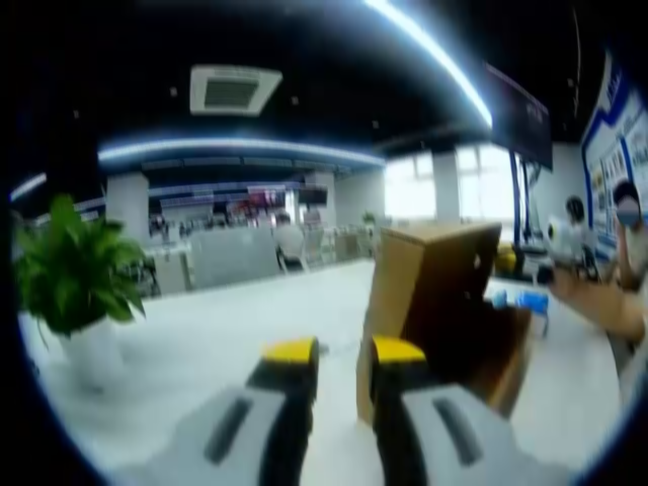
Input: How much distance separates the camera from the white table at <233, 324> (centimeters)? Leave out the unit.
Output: 48
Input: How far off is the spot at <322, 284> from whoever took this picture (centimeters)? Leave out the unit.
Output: 83
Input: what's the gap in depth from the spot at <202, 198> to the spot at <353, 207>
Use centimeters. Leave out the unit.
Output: 140
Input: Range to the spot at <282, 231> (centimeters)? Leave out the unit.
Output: 284
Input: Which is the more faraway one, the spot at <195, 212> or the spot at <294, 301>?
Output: spot at <195, 212>
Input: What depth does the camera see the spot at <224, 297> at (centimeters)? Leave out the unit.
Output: 67
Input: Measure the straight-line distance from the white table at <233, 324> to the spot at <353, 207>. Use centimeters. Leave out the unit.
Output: 589
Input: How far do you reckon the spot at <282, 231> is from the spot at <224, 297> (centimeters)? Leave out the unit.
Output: 223
